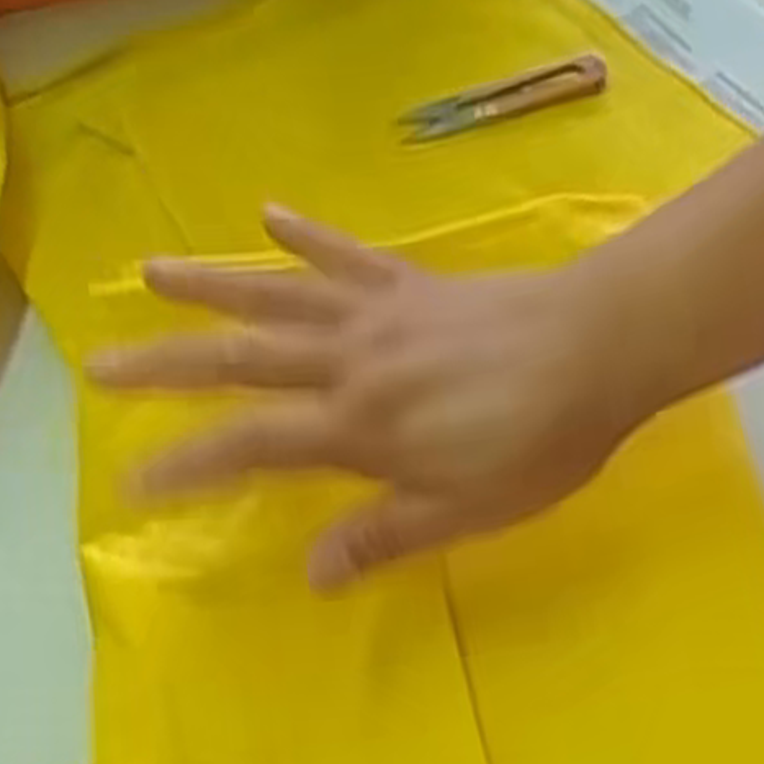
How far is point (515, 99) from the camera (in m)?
0.611
